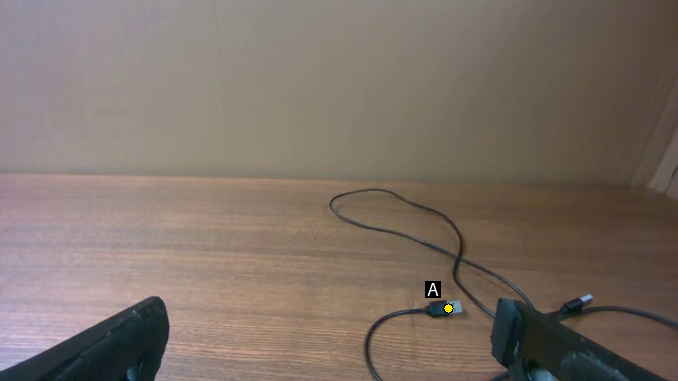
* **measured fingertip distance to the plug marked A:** 0.278 m
